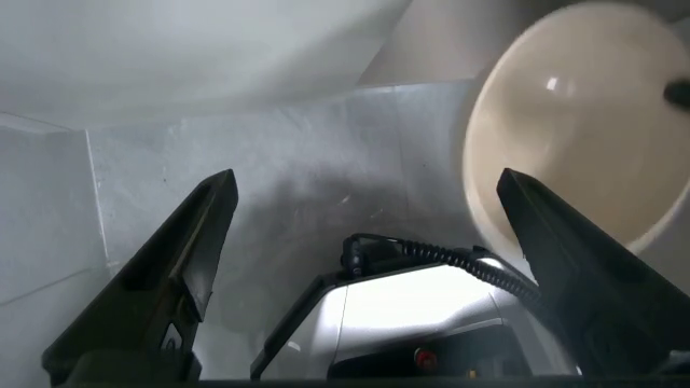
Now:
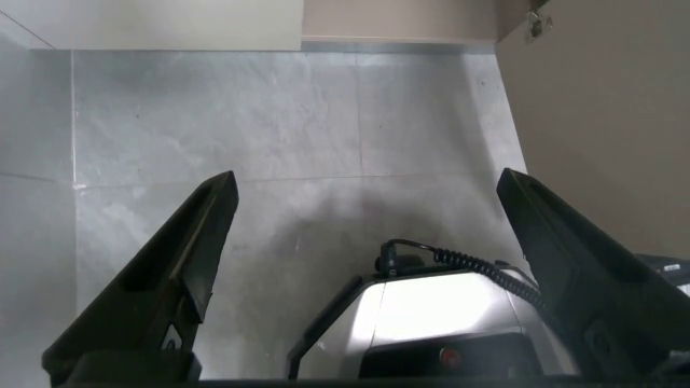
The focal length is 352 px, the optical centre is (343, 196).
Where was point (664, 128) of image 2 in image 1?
out of view
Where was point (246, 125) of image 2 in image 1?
[282, 178]
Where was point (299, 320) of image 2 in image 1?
hidden
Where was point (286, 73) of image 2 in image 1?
[321, 116]
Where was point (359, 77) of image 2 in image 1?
[400, 112]
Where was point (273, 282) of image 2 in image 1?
hidden
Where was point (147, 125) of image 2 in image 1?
[176, 189]
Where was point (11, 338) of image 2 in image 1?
out of view
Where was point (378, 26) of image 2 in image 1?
[429, 68]
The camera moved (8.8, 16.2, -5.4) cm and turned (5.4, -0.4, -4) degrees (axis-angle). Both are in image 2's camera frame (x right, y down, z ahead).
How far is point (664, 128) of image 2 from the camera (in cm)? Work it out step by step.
Match in image 1: out of view, so can't triangulate
Depth by eye: about 42.6 cm
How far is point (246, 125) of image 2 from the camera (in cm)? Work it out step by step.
Match in image 1: (282, 178)
Lens distortion: small
With the camera's turn undone = (282, 178) rotated by (-5.4, 0.4, 4) degrees = (285, 207)
Parallax in y = 207 - 125 = 82 px
Pixels from centre = 207 - 196 = 11 px
Depth = (focal length * move down - pixels from centre * move ahead) / parallax = (352 * 16.2 - 11 * (-5.4)) / 82 = (5702.4 - (-59.4)) / 82 = 5761.8 / 82 = 70.3 cm
